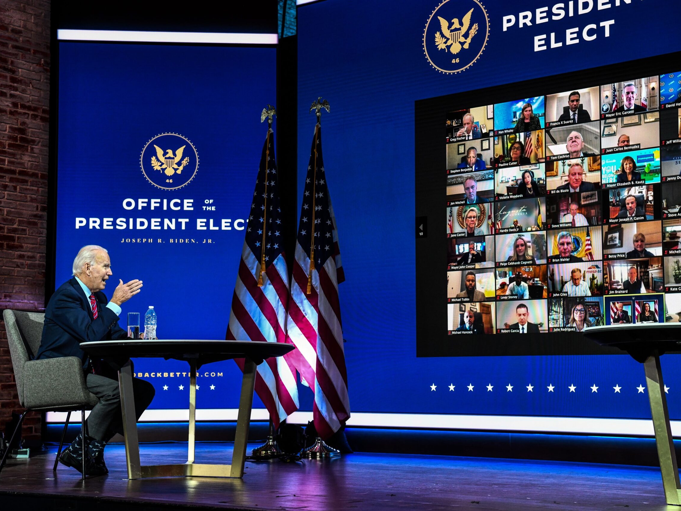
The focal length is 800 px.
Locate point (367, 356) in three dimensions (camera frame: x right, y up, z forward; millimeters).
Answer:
(215, -805, 6346)

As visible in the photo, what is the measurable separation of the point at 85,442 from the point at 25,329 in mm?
1033

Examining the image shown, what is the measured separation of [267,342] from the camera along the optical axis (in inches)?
179

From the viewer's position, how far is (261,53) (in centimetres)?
717

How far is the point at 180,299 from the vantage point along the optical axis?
689 centimetres

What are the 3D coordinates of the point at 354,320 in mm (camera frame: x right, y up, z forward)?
(110, -522, 6454)

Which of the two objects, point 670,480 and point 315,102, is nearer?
point 670,480

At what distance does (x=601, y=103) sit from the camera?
18.1ft

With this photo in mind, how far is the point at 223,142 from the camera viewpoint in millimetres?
7108

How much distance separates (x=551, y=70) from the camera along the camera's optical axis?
226 inches

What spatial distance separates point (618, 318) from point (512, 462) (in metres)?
1.21

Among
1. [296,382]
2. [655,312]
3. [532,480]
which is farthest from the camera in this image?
[296,382]

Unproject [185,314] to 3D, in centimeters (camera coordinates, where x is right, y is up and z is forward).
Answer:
(-134, -51, 687)

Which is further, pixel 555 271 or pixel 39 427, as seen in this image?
pixel 39 427

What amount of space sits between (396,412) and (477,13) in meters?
3.12

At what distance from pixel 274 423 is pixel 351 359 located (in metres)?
0.91

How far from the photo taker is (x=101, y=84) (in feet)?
23.1

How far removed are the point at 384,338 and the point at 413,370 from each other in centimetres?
35

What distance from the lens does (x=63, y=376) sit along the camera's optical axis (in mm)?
4389

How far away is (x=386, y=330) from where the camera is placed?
20.6ft

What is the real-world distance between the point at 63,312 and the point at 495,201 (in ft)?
10.1

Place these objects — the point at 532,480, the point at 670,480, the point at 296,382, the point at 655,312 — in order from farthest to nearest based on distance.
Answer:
the point at 296,382
the point at 655,312
the point at 532,480
the point at 670,480

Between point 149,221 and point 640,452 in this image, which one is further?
point 149,221
